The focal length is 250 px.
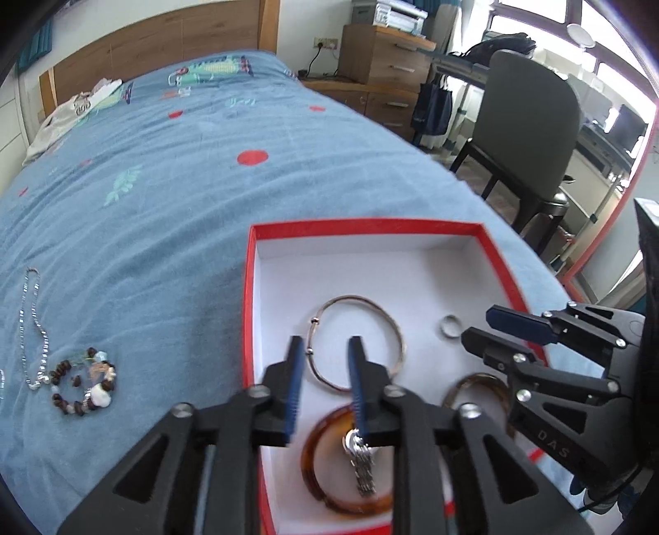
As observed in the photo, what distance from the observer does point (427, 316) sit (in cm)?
18.5

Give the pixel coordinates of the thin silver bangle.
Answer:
(311, 336)

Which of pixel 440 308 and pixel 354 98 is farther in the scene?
pixel 354 98

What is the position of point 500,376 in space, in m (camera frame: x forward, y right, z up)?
(0.154, 0.137, -0.078)

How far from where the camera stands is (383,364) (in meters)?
0.161

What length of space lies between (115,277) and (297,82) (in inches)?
44.34

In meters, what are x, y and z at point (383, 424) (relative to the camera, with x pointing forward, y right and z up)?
(0.068, 0.018, -0.046)

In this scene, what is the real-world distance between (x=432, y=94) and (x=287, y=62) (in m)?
0.920

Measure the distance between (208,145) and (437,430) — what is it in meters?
0.433

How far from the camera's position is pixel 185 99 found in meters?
0.548

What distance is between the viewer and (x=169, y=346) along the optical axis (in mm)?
147

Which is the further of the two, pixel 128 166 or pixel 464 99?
pixel 464 99

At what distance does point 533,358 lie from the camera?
9.7cm

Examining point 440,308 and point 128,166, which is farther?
point 128,166

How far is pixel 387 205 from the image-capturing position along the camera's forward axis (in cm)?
25.7

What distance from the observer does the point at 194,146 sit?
0.329 metres

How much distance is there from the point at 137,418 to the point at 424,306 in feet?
0.743

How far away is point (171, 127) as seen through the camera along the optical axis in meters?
0.388
